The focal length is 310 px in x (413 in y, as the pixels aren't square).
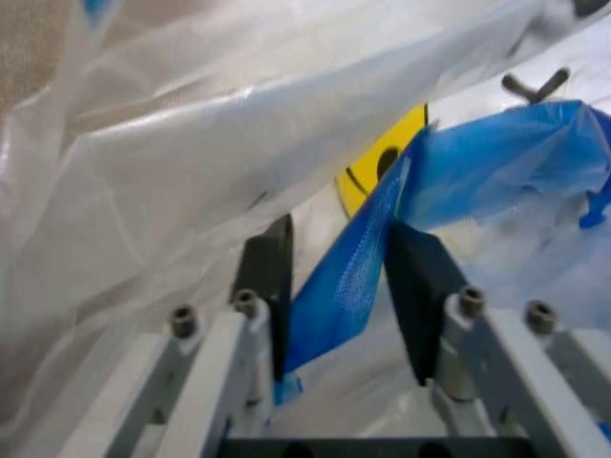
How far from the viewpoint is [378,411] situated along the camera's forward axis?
0.266 metres

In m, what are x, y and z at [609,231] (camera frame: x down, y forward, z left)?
(0.001, 0.195, -0.195)

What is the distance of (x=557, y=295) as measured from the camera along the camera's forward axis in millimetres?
210

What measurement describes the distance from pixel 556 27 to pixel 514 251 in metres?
0.139

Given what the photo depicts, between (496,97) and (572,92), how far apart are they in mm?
49

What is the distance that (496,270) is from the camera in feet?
0.751

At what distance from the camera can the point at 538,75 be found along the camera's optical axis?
0.243 metres

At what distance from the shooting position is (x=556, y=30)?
0.786 feet

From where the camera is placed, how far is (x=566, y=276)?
8.15 inches

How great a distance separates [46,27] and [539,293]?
2.791 feet

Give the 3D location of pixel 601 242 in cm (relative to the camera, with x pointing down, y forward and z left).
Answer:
(0.7, 19.7, -19.3)

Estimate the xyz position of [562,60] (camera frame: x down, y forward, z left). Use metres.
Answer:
(-0.096, 0.234, -0.199)

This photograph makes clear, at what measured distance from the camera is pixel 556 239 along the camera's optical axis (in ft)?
0.684

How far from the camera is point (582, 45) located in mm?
227

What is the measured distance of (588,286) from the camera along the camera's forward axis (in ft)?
0.658
